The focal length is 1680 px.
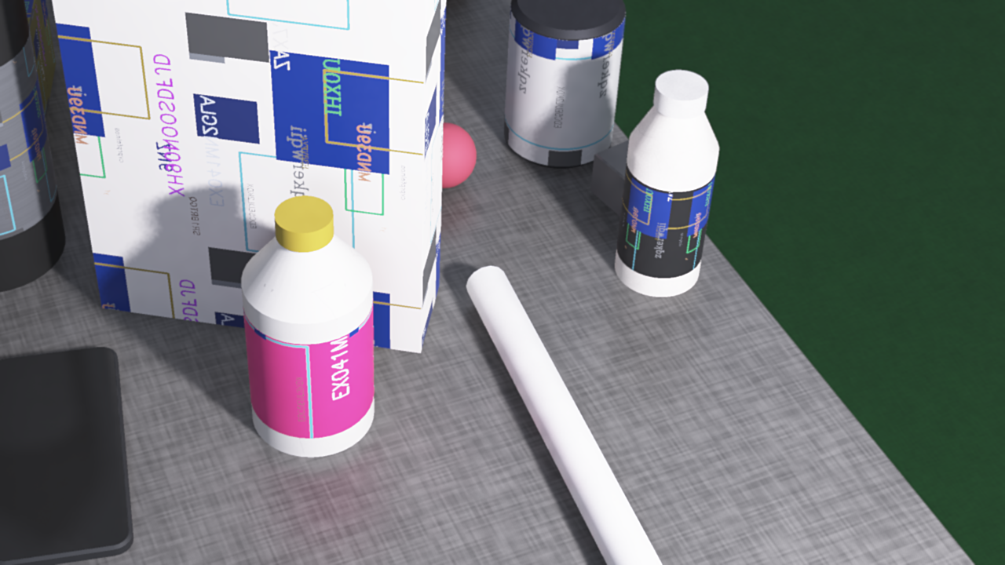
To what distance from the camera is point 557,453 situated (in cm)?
91.2

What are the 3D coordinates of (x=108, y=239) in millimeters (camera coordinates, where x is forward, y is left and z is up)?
(968, 227, 25)

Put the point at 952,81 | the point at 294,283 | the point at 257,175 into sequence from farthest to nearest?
1. the point at 952,81
2. the point at 257,175
3. the point at 294,283

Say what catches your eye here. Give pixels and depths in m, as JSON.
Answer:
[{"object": "can", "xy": [562, 79], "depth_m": 1.073}]

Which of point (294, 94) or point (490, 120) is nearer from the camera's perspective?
point (294, 94)

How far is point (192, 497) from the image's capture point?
902 millimetres

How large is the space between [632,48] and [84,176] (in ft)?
6.77

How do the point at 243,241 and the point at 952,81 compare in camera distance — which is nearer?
the point at 243,241

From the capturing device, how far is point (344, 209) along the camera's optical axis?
3.034ft

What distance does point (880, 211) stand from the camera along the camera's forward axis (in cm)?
261.5

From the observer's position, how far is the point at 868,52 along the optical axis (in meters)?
2.94

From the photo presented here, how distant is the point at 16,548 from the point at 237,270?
20.3 centimetres

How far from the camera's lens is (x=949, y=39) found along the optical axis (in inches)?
117.43

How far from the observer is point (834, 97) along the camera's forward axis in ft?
9.30

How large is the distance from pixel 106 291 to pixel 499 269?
0.23 meters

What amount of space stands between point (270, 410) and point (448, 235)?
21.0cm

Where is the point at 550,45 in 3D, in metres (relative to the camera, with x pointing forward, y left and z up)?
(1.057, -0.030, 0.149)

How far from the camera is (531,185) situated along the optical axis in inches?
43.76
